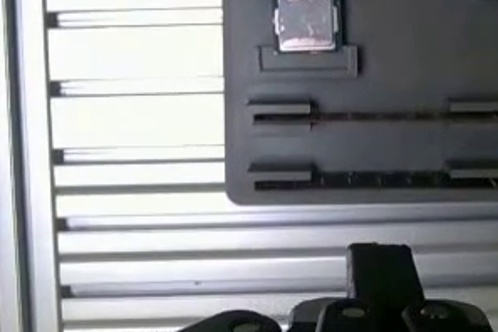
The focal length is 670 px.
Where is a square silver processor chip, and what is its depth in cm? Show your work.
Location: (307, 10)
Endpoints: (274, 20), (337, 20)
Apparent span = 337 - 274 = 63 px
Physical span ≈ 3.4 cm
Depth = focal length × physical span / apparent span = 670 × 3.4 / 63 = 36.2 cm
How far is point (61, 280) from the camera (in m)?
0.39
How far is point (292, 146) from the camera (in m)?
0.37
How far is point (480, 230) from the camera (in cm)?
38.5
